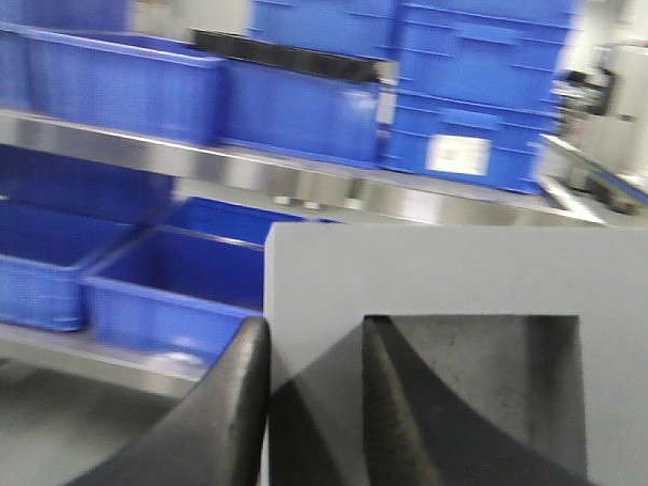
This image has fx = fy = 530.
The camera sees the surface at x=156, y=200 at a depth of 152.6 centimetres.
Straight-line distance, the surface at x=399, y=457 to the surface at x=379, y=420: 2.0 centimetres.
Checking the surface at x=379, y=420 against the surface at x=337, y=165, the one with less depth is the surface at x=379, y=420.
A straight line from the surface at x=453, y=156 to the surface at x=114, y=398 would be 116.9 centimetres long.
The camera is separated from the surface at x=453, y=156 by 105.2 centimetres.
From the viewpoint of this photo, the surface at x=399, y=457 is 7.8 centimetres away.
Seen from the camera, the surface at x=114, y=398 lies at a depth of 154.2 centimetres.
